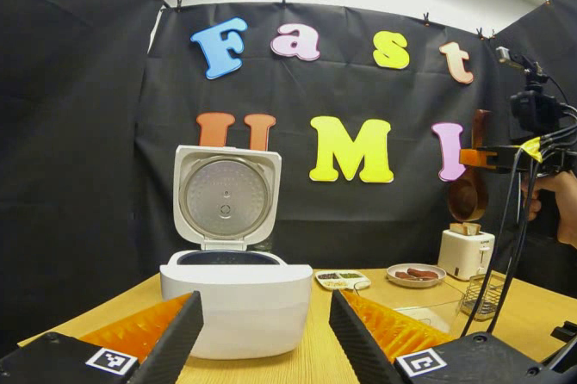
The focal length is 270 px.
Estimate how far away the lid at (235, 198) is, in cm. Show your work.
True size: about 22.0 cm
Opposite edges: (173, 196), (276, 200)
Size in pixels = sqrt((276 - 173)^2 + (200 - 196)^2) = 103 px
Distance from the camera = focal length * true size / size in pixels = 270 * 22.0 / 103 = 57.7 cm
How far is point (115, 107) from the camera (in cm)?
86.7
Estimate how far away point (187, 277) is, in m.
0.298
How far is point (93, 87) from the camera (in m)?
0.751
